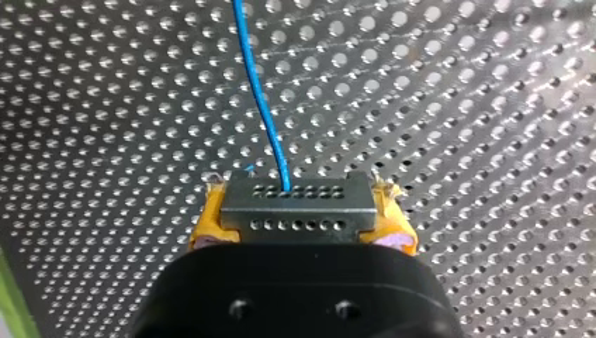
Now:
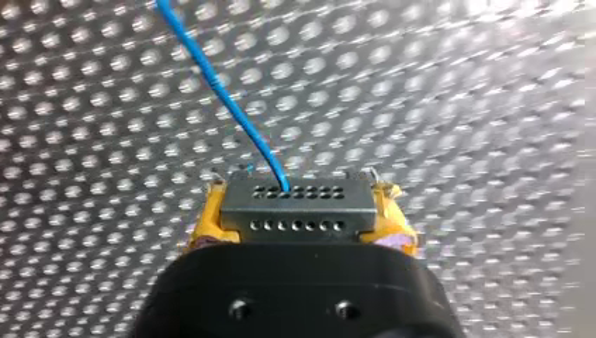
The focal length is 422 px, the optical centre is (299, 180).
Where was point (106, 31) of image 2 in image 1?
[462, 75]
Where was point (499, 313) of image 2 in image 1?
out of view
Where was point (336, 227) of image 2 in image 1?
moved
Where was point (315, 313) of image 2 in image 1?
on the gripper
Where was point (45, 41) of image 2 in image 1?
[398, 82]
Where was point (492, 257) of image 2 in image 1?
out of view
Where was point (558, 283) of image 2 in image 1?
out of view
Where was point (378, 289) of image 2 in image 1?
on the gripper
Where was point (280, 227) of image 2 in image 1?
moved
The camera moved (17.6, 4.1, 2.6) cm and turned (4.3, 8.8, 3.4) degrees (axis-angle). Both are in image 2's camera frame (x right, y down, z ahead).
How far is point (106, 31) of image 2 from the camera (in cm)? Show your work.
Same point in image 1: (462, 75)
Lens distortion: small
Without the rotation = (462, 75) rotated by (-4.3, -8.8, -3.4) degrees = (384, 105)
Parallax in x = 384 − 106 = 278 px
Pixels from centre = 384 − 299 = 85 px
Depth = (focal length × move right − pixels from centre × move ahead) ÷ parallax = (422 × 17.6 − 85 × 2.6) ÷ 278 = (7427.2 − 221) ÷ 278 = 7206.2 ÷ 278 = 25.9 cm
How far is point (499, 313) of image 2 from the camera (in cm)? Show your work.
Same point in image 1: out of view, so can't triangulate
Estimated depth ≈ 32.1 cm
